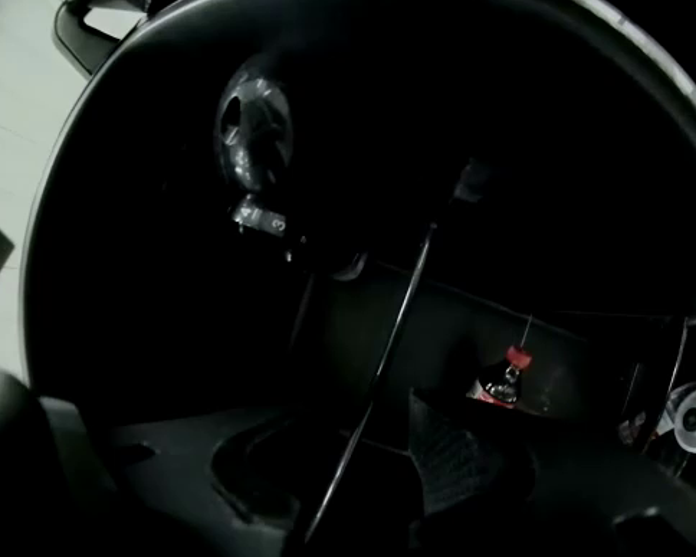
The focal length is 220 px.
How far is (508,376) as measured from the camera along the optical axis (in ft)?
0.670

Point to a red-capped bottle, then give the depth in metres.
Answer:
(506, 373), 0.206 metres

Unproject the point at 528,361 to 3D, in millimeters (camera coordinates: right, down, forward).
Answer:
(207, 96, 191)

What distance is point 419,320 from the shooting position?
10.85 inches

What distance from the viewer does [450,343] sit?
0.262 metres

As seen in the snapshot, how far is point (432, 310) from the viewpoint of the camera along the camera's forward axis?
10.70 inches

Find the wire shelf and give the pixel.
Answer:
(394, 323)

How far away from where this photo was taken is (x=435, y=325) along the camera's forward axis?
27.0cm

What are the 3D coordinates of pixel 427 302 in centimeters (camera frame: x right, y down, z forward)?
(10.5, 3.2, 27.3)

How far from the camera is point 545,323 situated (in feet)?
0.721

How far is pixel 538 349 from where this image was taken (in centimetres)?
21.9

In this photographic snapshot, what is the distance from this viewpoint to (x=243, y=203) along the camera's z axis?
92mm
